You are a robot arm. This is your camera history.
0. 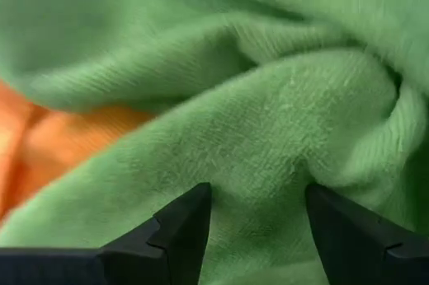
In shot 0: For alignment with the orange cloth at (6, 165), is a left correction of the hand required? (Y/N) Y
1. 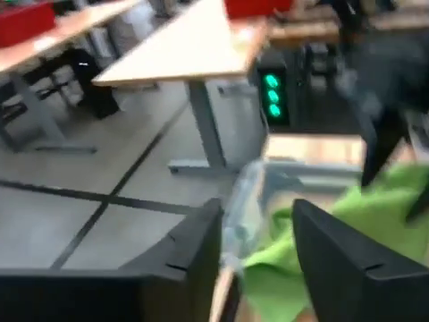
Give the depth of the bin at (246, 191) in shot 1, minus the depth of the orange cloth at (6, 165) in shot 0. 31.1cm
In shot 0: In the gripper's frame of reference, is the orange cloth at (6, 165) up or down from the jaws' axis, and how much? up: 1.0cm
